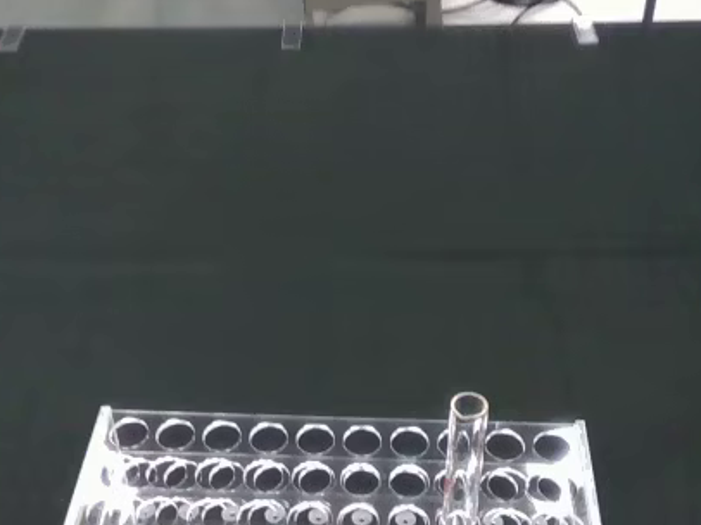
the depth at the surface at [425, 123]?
0.870 meters.
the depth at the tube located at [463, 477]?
0.473 meters.
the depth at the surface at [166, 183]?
0.809 meters.
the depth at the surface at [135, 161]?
0.830 meters.
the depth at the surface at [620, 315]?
0.698 meters.
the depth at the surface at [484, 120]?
0.872 meters.
